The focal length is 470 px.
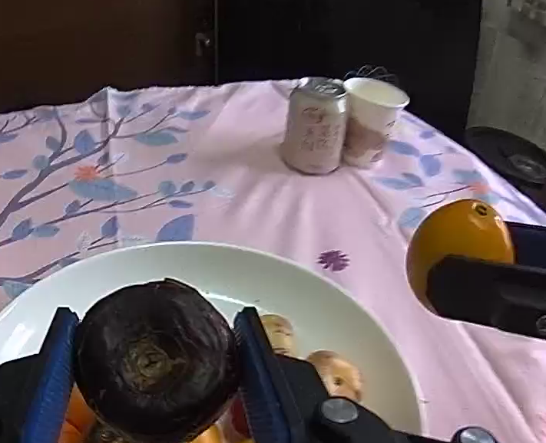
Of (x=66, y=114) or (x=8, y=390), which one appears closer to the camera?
(x=8, y=390)

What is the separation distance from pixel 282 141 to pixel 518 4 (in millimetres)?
1268

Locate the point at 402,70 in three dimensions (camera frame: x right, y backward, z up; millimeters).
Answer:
(418, -1376, 450)

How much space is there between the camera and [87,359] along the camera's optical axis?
0.102 m

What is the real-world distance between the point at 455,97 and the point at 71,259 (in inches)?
58.80

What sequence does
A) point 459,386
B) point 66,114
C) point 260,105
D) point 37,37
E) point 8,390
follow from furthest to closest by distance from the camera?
point 37,37
point 260,105
point 66,114
point 459,386
point 8,390

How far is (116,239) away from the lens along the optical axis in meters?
0.373

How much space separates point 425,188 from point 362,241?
5.08 inches

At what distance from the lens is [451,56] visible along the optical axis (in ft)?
4.710

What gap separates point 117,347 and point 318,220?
1.125 ft

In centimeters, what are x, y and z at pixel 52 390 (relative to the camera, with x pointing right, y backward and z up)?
(-4.3, -8.5, -3.6)

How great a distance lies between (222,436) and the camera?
0.726ft

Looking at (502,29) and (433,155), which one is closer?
(433,155)

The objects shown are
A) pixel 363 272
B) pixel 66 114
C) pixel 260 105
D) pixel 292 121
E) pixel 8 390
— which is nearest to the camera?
pixel 8 390

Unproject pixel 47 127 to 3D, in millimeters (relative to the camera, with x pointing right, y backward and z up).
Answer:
(-257, -496, 110)

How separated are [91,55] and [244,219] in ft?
2.746

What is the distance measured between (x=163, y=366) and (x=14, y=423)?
0.041m

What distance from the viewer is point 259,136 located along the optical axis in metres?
0.555

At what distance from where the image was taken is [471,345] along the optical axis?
0.331 metres

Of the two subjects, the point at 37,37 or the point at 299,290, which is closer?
the point at 299,290

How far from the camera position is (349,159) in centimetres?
52.6

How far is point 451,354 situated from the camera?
0.323 m

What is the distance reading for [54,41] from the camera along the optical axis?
0.973 metres
